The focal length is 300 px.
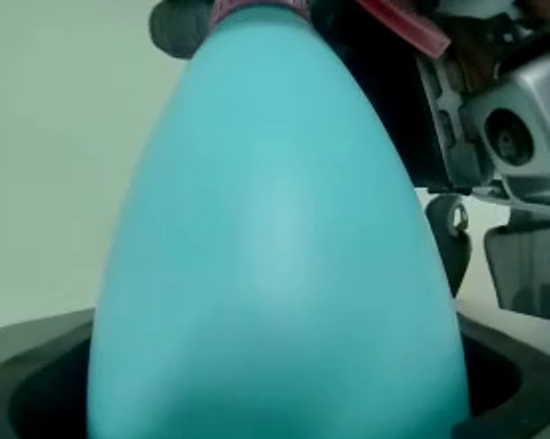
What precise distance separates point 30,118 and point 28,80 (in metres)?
0.122

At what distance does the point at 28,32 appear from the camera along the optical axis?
0.665 m

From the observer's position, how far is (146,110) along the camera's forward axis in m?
1.101

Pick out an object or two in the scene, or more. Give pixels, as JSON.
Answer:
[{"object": "teal egg-shaped plastic spray bottle", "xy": [287, 326]}]

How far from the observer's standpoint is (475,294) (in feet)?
5.905

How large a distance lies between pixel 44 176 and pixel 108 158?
0.241 meters

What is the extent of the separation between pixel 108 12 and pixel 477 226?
7.783 feet

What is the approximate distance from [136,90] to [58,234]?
0.615 metres

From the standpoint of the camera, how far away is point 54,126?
81.1 centimetres

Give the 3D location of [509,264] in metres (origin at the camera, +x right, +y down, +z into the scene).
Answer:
(0.984, 0.228, 1.120)

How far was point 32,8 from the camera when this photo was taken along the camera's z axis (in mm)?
650

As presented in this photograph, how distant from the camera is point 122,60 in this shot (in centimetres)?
96.9

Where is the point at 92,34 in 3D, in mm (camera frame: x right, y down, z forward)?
(-667, -640, 845)

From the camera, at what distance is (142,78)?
106.1 cm

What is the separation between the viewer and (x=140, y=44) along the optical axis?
3.345 feet
